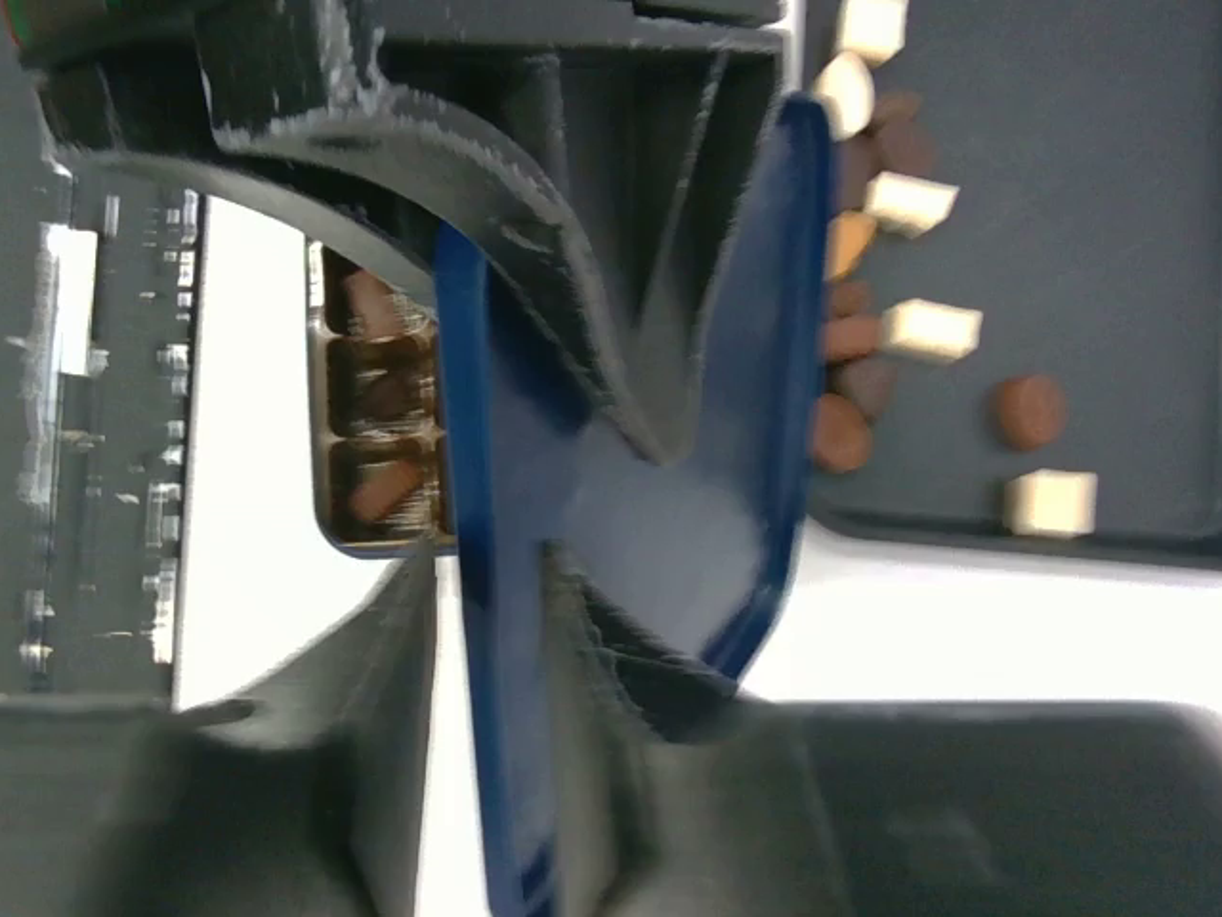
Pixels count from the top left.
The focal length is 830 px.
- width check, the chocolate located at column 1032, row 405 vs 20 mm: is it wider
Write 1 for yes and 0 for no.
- 1
